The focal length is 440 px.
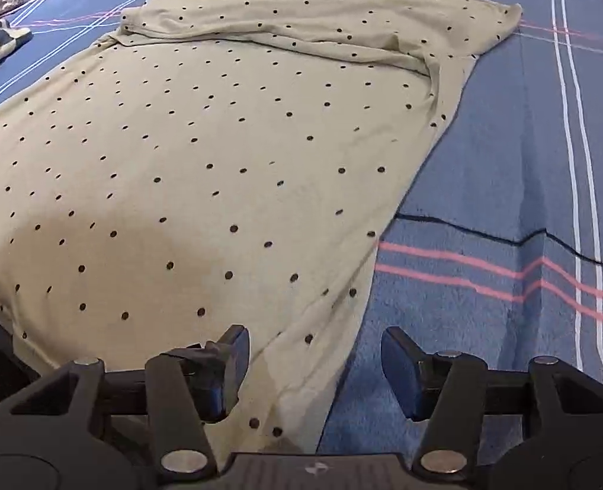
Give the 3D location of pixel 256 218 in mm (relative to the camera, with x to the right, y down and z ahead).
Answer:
(-24, -14, 237)

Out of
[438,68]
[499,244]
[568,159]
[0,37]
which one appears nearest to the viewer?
[499,244]

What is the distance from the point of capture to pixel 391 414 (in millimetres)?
164

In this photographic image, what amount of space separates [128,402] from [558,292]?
179mm

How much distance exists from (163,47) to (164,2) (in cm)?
11.1

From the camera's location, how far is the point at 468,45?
0.334 meters

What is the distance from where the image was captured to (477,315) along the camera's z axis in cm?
18.3

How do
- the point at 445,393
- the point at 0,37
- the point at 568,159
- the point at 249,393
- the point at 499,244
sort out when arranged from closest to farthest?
the point at 445,393 < the point at 249,393 < the point at 499,244 < the point at 568,159 < the point at 0,37

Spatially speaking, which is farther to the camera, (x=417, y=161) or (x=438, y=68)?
(x=438, y=68)

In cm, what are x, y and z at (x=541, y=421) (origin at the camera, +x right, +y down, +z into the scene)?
(3.9, 3.0, 6.2)

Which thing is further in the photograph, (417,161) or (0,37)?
(0,37)

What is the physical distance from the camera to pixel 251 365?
184 mm

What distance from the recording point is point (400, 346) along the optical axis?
0.362 feet

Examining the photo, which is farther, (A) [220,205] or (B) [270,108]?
(B) [270,108]

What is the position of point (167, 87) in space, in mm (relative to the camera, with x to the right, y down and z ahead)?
(-121, -139, 365)

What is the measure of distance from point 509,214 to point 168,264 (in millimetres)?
184

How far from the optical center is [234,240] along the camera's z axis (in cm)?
22.9

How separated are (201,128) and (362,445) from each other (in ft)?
0.788

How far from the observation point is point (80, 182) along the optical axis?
285 millimetres

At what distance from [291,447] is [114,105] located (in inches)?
13.00

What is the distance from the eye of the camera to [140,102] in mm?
357

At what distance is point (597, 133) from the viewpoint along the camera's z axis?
260 millimetres

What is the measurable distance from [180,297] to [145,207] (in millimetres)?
73
